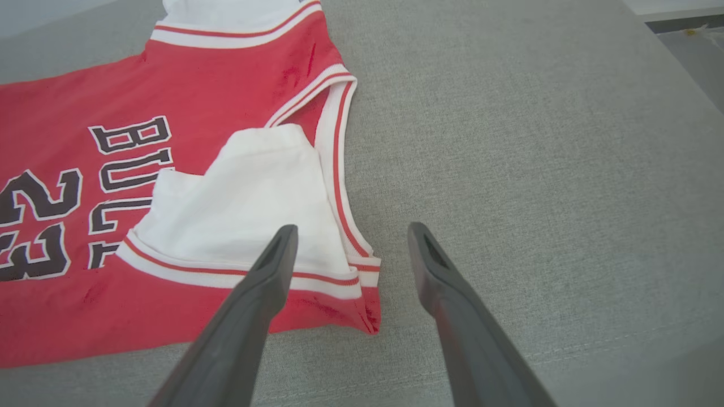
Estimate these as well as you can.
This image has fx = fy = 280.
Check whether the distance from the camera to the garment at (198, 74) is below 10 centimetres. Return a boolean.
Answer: False
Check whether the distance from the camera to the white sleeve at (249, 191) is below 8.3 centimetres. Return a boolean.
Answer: False
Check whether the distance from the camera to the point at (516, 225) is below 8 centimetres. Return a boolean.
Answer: False
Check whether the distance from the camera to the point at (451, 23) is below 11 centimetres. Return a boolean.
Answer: False
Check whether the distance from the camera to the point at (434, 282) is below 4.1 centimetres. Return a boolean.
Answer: False
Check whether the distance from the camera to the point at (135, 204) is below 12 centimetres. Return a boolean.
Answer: False
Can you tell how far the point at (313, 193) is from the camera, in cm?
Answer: 17.2 centimetres.
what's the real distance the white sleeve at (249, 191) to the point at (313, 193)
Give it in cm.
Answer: 4.0 centimetres.
